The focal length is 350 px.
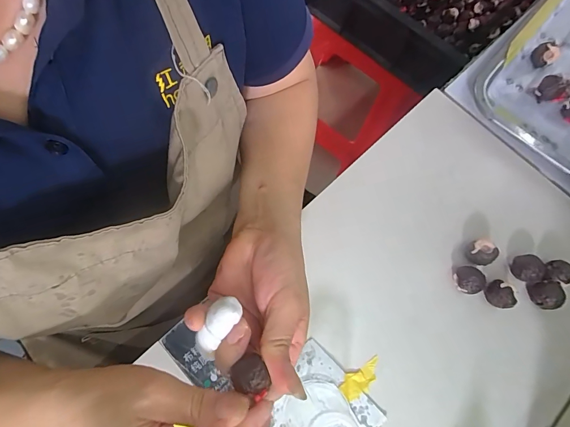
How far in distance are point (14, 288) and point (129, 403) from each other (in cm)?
9.4

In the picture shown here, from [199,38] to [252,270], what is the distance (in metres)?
0.151

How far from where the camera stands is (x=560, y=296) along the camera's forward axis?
13.79 inches

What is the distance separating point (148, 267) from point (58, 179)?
8.6cm

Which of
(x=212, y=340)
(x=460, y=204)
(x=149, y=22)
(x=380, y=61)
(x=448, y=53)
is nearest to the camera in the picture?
(x=149, y=22)

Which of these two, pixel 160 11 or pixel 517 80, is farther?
pixel 517 80

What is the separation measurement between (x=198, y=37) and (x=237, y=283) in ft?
0.527

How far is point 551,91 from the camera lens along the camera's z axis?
0.415m

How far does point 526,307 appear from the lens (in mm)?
366

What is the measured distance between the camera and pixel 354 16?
29.63 inches

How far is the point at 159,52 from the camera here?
0.633 feet

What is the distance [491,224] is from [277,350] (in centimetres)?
28.5

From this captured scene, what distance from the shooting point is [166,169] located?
0.228 meters

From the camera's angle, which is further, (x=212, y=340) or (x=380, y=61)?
(x=380, y=61)

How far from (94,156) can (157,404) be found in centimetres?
14.6

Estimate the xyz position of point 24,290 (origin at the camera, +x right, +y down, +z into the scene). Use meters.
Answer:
(-0.155, 0.046, 0.188)

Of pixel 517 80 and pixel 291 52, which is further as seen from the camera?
pixel 517 80

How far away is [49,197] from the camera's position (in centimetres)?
19.3

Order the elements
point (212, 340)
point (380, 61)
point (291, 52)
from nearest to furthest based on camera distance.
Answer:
point (212, 340) → point (291, 52) → point (380, 61)

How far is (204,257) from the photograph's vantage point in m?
0.366

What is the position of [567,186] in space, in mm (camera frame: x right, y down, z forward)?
(287, -27, 404)

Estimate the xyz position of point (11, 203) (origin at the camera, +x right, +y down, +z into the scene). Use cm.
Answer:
(-15.5, -0.6, 17.9)

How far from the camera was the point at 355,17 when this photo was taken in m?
0.752
